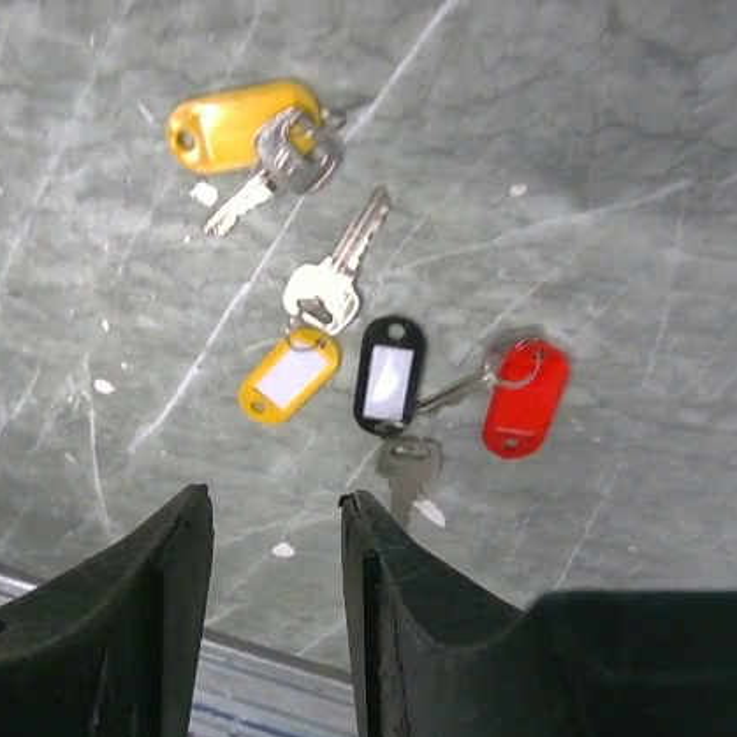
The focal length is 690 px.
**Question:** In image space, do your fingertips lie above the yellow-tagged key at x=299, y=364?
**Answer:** No.

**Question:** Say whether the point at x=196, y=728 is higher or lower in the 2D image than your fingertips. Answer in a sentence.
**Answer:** In the 2D image, the point at x=196, y=728 appears lower than the fingertips.

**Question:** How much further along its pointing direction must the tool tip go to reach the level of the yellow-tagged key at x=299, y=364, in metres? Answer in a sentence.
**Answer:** Projected onto the approach axis, the distance from the fingertips to the yellow-tagged key at x=299, y=364 comes to 0.093 metres.

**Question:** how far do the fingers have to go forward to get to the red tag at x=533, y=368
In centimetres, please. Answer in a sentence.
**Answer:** Counting only the direction the gripper points, the red tag at x=533, y=368 is ahead of the jaw tips by 7.9 centimetres.

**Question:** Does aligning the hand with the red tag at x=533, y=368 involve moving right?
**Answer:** yes

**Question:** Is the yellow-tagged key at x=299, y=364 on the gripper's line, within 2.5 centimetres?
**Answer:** no

